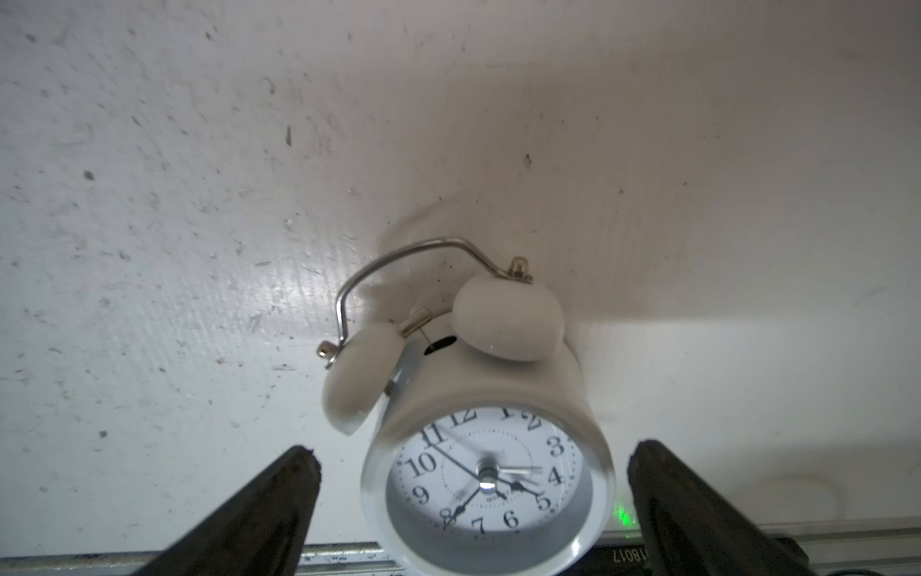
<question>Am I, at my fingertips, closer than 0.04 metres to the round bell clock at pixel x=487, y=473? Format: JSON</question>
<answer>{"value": true}</answer>
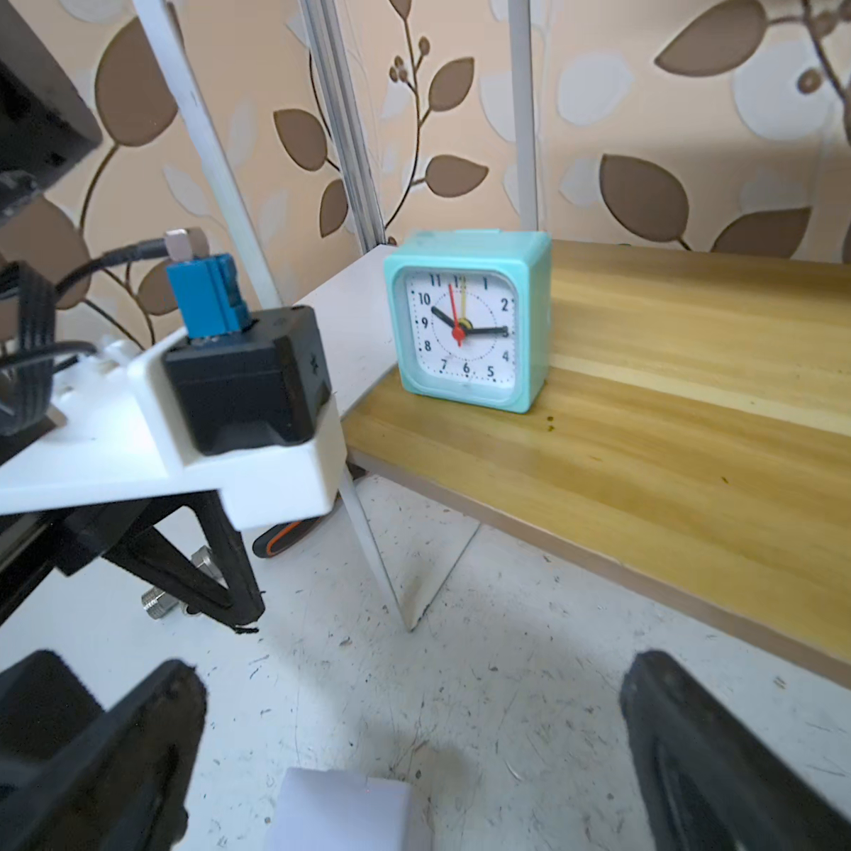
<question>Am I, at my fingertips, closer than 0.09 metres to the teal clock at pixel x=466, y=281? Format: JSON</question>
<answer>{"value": false}</answer>
